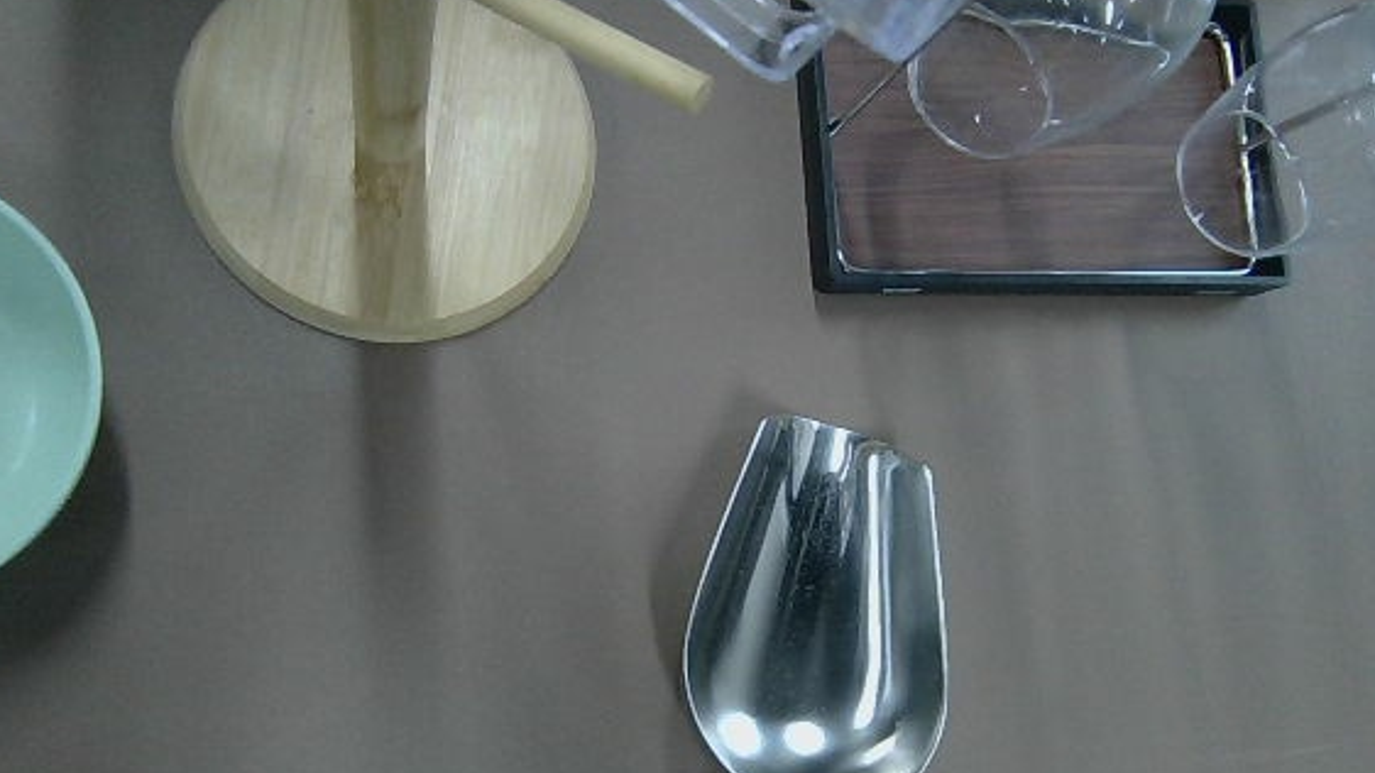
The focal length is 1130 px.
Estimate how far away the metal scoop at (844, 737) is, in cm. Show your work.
Physical size: about 8.4 cm
Endpoints: (703, 737), (938, 737)
Size in the image = 938 - 703 = 235 px
Depth = focal length * physical size / size in the image = 1130 * 8.4 / 235 = 40.4 cm
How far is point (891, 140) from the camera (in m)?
0.46
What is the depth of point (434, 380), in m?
0.41
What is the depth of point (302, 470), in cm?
39.5
